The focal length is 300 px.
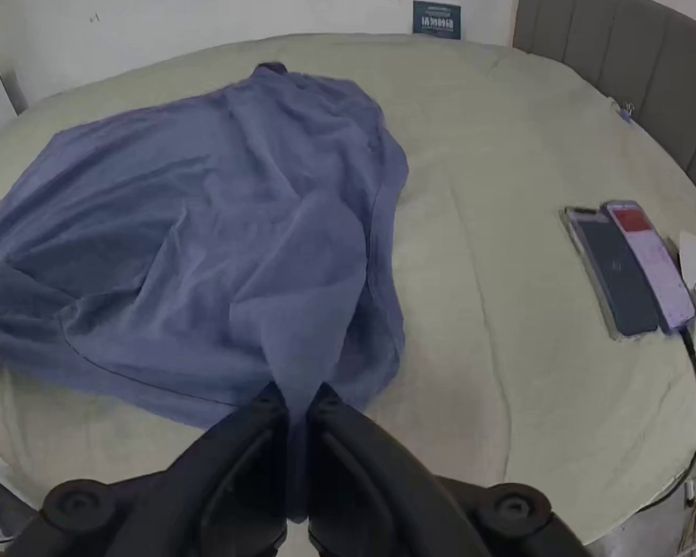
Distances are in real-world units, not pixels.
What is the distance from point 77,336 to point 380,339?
8.09 inches

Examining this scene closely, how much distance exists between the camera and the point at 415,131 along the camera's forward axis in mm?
327

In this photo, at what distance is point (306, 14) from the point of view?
74.0cm

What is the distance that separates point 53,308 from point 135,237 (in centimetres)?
9.5

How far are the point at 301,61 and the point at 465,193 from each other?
0.48 metres

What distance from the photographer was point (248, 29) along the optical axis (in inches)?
29.75

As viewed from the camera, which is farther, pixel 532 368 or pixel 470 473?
pixel 532 368

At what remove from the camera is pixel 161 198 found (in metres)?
0.23

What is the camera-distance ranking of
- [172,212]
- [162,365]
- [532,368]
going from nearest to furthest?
[162,365] < [532,368] < [172,212]

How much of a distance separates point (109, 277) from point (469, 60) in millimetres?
767

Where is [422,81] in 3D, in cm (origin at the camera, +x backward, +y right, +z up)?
(-43.2, 13.7, 32.5)

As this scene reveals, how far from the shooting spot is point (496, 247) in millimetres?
235

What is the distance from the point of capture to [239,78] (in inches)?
18.25

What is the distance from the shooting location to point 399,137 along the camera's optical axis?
0.32 meters

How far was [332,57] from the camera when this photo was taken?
0.52 m

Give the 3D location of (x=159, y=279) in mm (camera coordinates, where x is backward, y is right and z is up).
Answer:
(-178, -126, -2)

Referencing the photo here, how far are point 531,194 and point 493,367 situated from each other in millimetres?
192

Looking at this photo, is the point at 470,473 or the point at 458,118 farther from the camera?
the point at 458,118

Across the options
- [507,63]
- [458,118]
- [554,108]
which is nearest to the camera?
[458,118]

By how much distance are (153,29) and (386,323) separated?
1.26 m

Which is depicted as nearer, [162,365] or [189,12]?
[162,365]

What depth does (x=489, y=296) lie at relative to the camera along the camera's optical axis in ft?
0.69

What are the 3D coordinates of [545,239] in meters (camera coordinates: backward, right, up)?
(-0.241, 0.182, 0.031)
